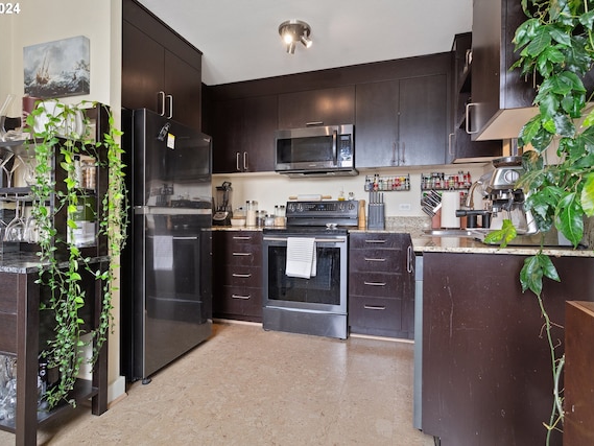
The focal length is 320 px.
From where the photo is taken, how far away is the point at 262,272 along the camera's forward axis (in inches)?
113

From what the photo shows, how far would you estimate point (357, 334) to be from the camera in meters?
2.71

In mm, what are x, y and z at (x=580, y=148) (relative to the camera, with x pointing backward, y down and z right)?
(-820, -198, 759)

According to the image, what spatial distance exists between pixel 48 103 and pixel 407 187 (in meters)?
2.70

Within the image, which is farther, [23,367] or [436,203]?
[436,203]

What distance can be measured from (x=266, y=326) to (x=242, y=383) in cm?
90

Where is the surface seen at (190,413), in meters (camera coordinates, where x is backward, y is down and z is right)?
(-1.65, 0.98, -0.54)

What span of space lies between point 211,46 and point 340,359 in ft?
8.58

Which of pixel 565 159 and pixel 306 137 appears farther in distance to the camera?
pixel 306 137

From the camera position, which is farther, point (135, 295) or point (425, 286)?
point (135, 295)

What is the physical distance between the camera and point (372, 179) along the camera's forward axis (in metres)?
3.12

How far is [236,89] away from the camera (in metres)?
3.23

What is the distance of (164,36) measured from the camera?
2.29m

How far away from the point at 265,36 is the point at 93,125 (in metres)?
1.43

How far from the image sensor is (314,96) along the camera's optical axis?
299 centimetres

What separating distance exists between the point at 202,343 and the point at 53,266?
1415 mm

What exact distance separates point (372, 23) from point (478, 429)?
2452 millimetres

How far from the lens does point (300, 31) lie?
224 cm

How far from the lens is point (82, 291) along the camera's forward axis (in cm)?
156

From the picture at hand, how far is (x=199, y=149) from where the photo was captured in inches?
93.2

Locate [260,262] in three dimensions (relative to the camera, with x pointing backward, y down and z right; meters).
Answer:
(-2.92, 0.36, -0.33)

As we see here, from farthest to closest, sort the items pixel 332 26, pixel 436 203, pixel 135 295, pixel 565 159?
pixel 436 203
pixel 332 26
pixel 135 295
pixel 565 159

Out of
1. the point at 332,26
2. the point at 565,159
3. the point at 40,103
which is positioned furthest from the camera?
the point at 332,26
